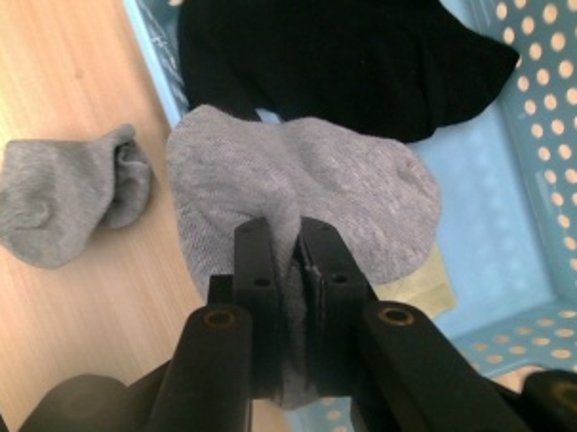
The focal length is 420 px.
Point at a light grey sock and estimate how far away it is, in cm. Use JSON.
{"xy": [73, 183], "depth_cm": 25.0}
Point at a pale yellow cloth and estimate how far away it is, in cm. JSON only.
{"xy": [423, 290], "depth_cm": 28.1}
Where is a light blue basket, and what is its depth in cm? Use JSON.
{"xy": [537, 166], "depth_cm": 26.4}
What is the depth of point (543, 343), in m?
0.256
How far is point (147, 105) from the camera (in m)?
0.274
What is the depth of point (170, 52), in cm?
22.7
